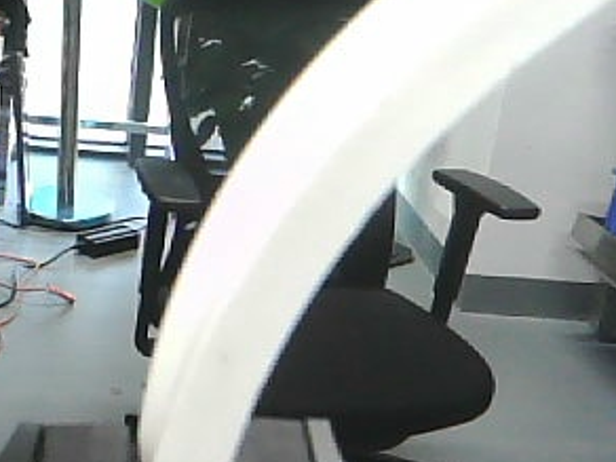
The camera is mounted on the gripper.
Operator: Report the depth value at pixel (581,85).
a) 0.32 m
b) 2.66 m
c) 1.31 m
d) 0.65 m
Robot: b) 2.66 m
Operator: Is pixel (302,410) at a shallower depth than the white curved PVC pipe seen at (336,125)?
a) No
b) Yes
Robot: a) No
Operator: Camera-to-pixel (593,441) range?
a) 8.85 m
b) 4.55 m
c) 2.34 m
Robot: c) 2.34 m
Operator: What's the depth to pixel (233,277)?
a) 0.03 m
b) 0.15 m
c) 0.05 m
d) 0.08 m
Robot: d) 0.08 m
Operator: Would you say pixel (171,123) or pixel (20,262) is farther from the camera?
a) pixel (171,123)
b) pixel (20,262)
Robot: b) pixel (20,262)
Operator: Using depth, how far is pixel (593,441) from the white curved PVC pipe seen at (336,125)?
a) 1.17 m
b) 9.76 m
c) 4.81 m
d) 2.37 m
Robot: d) 2.37 m
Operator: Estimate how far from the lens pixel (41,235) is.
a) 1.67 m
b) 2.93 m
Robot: b) 2.93 m
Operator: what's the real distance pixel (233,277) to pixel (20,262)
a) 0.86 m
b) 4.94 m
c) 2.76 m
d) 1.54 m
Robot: c) 2.76 m
